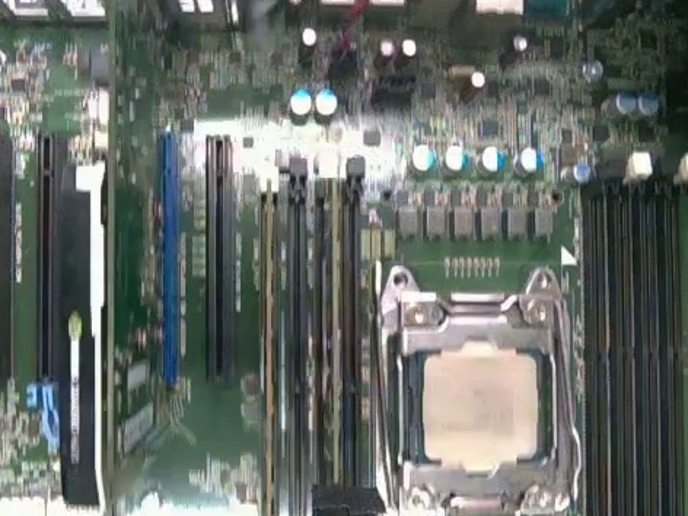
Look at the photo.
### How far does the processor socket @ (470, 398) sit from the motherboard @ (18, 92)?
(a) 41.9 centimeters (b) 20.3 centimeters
b

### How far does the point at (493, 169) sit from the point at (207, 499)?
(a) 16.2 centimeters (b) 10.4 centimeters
a

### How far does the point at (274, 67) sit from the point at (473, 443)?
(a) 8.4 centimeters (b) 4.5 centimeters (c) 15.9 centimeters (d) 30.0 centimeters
c

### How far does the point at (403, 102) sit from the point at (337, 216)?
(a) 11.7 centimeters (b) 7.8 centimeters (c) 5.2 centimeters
c

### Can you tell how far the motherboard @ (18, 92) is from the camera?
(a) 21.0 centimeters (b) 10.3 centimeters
a

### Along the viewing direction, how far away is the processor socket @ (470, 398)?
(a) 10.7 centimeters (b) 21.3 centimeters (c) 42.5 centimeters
b

